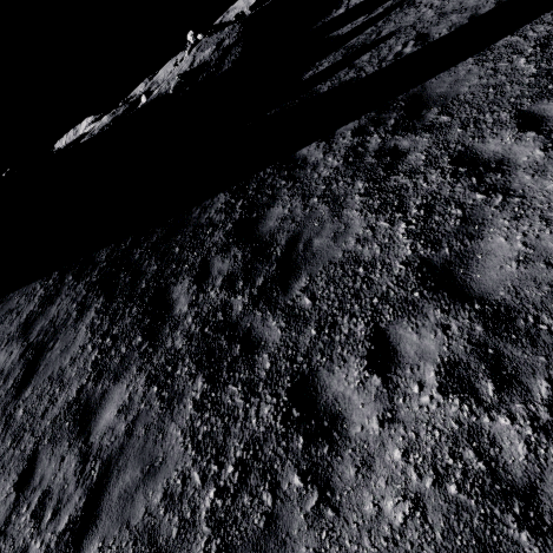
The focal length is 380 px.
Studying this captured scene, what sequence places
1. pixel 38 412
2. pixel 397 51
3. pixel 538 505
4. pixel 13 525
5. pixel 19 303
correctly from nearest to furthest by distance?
pixel 538 505, pixel 13 525, pixel 38 412, pixel 397 51, pixel 19 303

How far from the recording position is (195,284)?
7.14 meters

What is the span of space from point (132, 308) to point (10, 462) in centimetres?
309

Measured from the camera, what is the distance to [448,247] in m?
4.53

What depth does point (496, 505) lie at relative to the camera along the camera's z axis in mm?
2641

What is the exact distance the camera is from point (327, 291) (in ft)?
17.1

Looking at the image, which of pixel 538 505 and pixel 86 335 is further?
pixel 86 335

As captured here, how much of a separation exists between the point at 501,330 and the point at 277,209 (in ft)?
15.8

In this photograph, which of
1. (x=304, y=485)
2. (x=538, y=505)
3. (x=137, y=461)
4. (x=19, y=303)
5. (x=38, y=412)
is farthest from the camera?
(x=19, y=303)

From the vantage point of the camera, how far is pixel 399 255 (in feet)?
16.1

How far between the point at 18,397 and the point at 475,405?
26.7ft

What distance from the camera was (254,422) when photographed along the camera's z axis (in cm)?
443

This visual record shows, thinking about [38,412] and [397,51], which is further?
[397,51]

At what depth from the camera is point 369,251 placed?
5.26m

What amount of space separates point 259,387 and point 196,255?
387 cm

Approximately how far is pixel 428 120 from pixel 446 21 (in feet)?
15.9

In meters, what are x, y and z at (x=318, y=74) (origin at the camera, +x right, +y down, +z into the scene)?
(1.38, -6.24, 11.87)

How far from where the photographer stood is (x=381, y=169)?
6420mm

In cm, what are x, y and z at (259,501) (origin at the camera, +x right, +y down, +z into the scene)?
(-15, 228, 377)

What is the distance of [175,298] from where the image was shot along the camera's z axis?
283 inches

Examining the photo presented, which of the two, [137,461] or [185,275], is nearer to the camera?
[137,461]

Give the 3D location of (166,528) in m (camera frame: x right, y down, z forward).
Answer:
(-1.17, 2.75, 4.15)

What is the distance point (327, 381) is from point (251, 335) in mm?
1542
